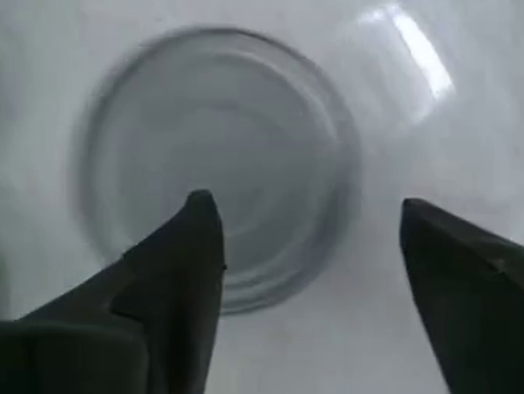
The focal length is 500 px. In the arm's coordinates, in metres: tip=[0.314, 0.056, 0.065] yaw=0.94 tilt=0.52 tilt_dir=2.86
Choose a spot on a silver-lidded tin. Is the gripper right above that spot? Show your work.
Silver-lidded tin: pixel (217, 165)
Where the gripper would land: (330, 211)
Offset right in the picture ≈ -0.034 m
Offset up in the picture ≈ 0.012 m
Picture right, in the arm's axes = (cos(yaw), sin(yaw)) = (cos(0.94), sin(0.94)) = (0.590, 0.808)
Picture up, in the arm's axes = (-sin(yaw), cos(yaw)) = (-0.808, 0.590)
Move = offset right * picture right + offset up * picture up = -0.034 * (0.590, 0.808) + 0.012 * (-0.808, 0.590) = (-0.030, -0.020) m
Goal = tip + move = (0.314, 0.056) + (-0.030, -0.020) = (0.284, 0.036) m
Length of the move = sqrt((-0.030)^2 + (-0.020)^2) = 0.036 m
Lined up (within 0.02 m)? 0.036 >= 0.02, so no
